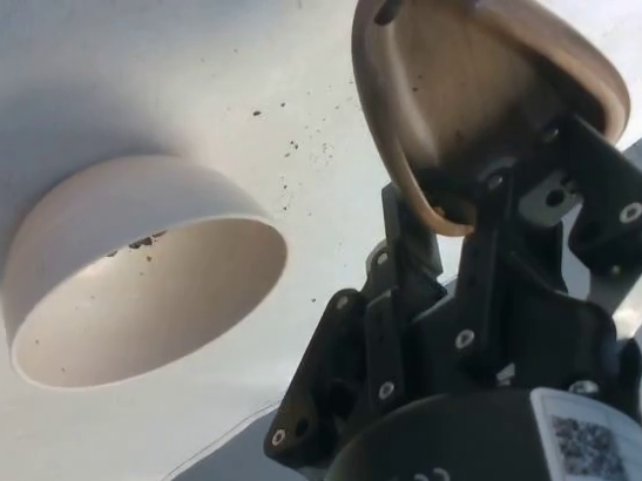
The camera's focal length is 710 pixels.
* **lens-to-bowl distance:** 349 mm
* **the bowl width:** 104 mm
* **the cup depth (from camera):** 196 mm
